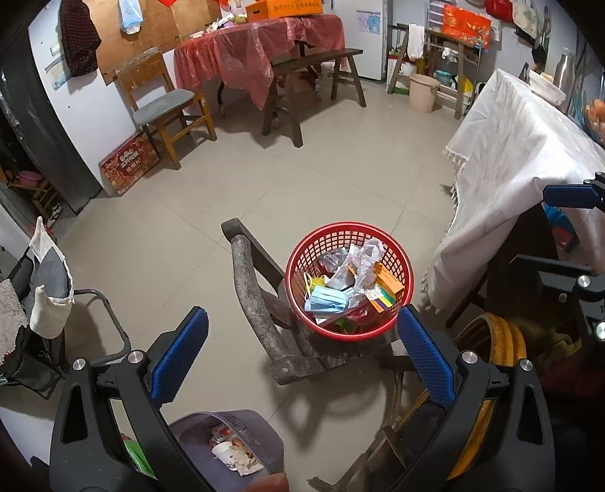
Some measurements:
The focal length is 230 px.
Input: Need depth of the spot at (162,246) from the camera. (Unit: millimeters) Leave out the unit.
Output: 976
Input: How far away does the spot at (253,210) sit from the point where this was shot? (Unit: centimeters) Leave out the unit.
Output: 104
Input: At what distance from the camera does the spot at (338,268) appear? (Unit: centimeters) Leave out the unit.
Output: 41
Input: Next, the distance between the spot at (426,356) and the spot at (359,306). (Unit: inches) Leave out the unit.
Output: 12
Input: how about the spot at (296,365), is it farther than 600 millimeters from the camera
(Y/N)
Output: N
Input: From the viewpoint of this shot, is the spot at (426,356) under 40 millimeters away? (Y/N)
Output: N
